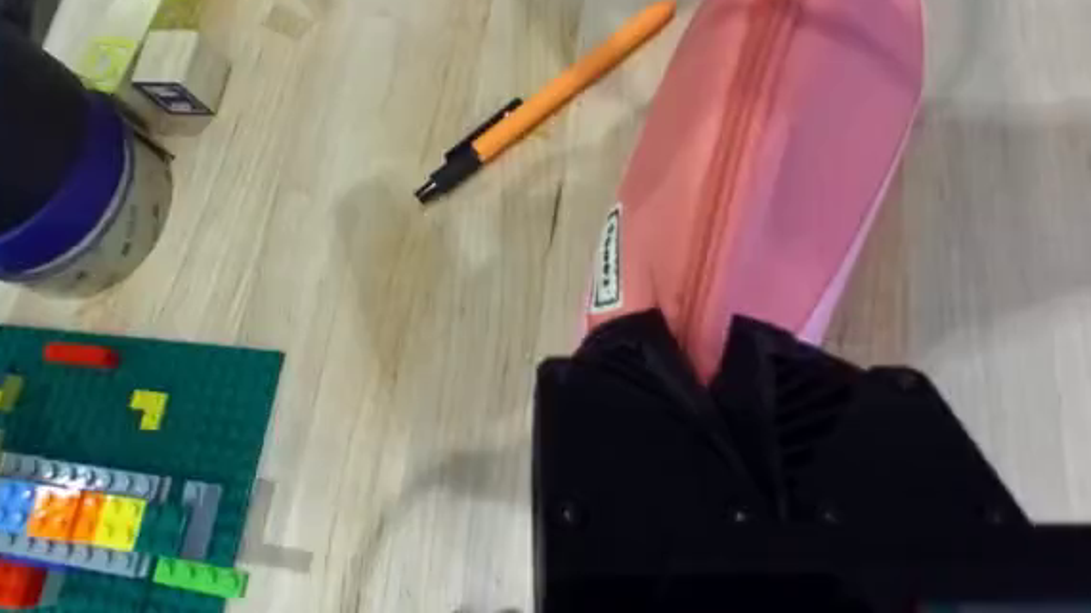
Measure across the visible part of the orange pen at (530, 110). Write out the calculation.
True size ≈ 14.5 cm
Endpoints: (415, 197), (675, 2)
Size in the image = √((675 − 415)² + (197 − 2)²) = 325 px
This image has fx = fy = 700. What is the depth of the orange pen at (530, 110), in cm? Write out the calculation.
Depth = focal length × true size ÷ size in the image = 700 × 14.5 ÷ 325 = 31.2 cm
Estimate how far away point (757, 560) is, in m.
0.100
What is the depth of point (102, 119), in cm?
31.3
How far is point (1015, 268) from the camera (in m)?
0.251
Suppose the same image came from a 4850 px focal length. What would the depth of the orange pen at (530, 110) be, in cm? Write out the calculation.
Depth = focal length × true size ÷ size in the image = 4850 × 14.5 ÷ 325 = 216.4 cm
